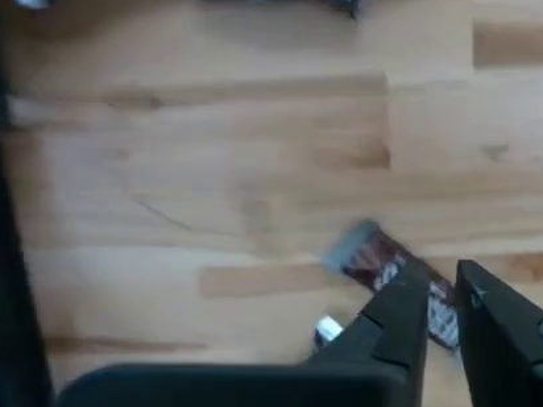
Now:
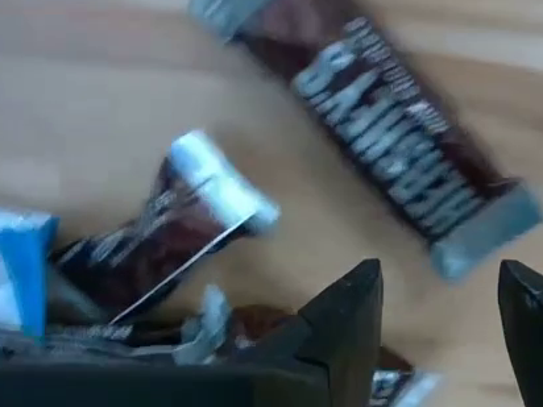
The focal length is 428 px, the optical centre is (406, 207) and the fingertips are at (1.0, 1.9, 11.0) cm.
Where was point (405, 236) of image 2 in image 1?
[439, 349]
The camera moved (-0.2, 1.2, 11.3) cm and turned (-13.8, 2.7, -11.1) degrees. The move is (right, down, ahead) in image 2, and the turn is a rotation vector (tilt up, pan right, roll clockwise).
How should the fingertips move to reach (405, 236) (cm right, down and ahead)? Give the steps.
Same point in image 1: (439, 349)
Lens distortion: small
With the camera's turn undone = (439, 349) rotated by (13.8, -2.7, 11.1) degrees = (401, 243)
Parallax in y = 243 − 236 = 7 px, too small to triangulate
Depth ≈ 12.5 cm
Right of the camera = (x − centre x) × depth / focal length = (405 − 406) × 12.5 / 428 = 0.0 cm
Down from the camera = (y − centre y) × depth / focal length = (236 − 207) × 12.5 / 428 = 0.8 cm
Offset = (right, down, depth) − fingertips = (0.0, 0.8, 12.5) − (1.0, 1.9, 11.0) = (-1.0, -1.1, 1.5) cm
Between the fingers? no
